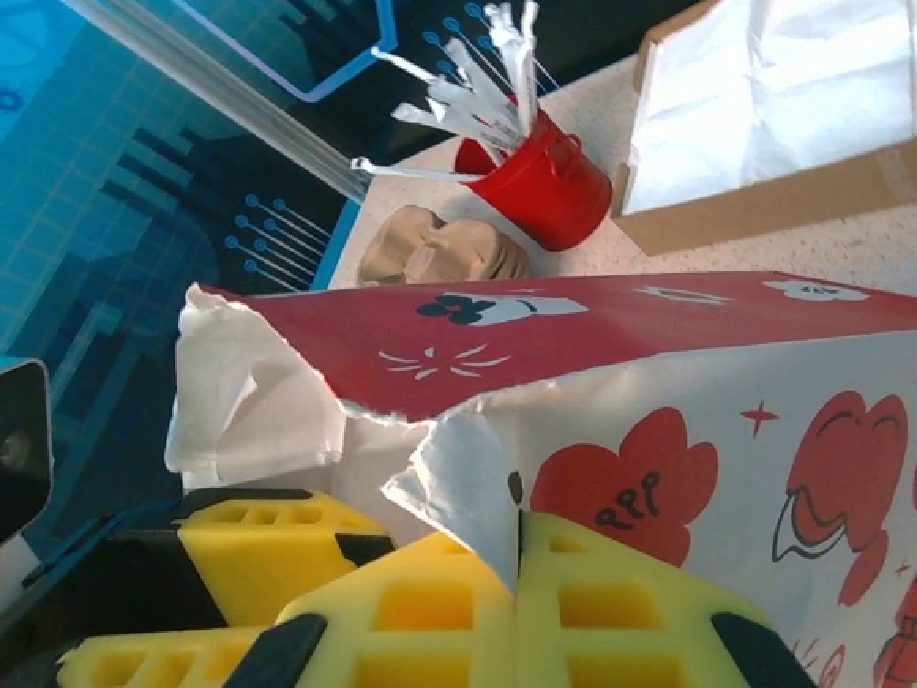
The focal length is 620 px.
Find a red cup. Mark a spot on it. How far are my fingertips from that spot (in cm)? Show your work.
Where the fingertips would meet: at (516, 545), depth: about 9.3 cm
Red cup: at (548, 190), depth: about 52.5 cm
Ahead = object depth - fingertip depth = 52.5 - 9.3 = 43.2 cm
Right of the fingertips: about 3.3 cm
Down from the fingertips: about -14.1 cm
Total distance = sqrt(ahead^2 + right^2 + down^2) = sqrt(43.2^2 + 3.3^2 + (-14.1)^2) = 45.6 cm
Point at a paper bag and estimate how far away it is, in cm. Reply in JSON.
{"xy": [783, 436], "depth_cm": 12.9}
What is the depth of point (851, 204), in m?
0.391
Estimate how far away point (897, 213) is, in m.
0.381
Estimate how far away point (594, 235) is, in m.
0.563
